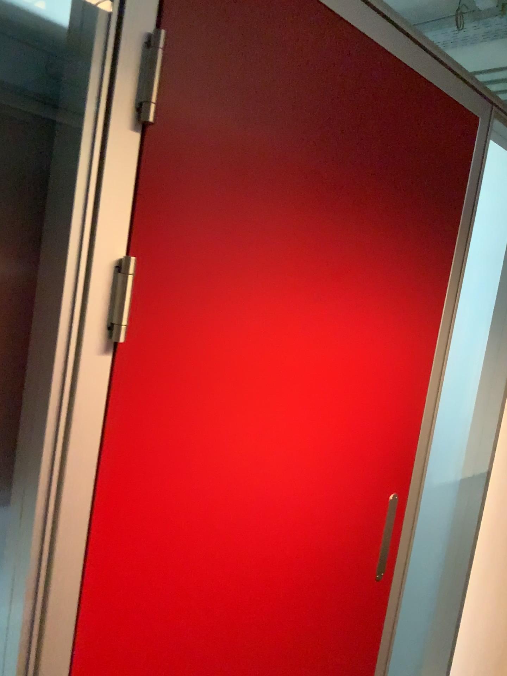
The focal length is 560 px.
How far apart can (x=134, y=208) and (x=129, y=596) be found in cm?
61

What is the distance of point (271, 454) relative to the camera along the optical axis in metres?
1.09

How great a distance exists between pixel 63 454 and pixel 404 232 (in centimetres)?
87

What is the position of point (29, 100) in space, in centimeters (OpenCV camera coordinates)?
(-30, -31, 76)

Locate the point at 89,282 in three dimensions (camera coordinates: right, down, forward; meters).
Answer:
(-0.22, -0.06, 0.76)

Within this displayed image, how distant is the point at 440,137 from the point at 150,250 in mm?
830

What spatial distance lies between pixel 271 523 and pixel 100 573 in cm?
38

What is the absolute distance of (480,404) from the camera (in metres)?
1.90

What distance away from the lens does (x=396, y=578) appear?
153 centimetres

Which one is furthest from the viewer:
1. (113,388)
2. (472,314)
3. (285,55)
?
(472,314)

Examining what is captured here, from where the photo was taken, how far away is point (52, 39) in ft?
2.53

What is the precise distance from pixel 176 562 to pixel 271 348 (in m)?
0.41

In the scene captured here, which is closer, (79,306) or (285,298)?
(79,306)

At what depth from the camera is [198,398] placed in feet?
3.07

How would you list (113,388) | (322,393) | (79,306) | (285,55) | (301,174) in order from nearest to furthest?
(79,306), (113,388), (285,55), (301,174), (322,393)

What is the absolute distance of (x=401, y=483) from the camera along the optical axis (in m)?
1.44

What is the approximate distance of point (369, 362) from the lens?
1.27 meters

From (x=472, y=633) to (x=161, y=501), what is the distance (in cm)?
172

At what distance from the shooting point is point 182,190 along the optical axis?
0.84 meters

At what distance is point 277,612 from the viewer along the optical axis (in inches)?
46.7

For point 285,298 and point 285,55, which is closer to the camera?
point 285,55

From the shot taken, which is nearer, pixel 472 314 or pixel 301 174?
pixel 301 174

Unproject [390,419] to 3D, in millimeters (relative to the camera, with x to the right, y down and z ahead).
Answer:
(337, 217, 1372)
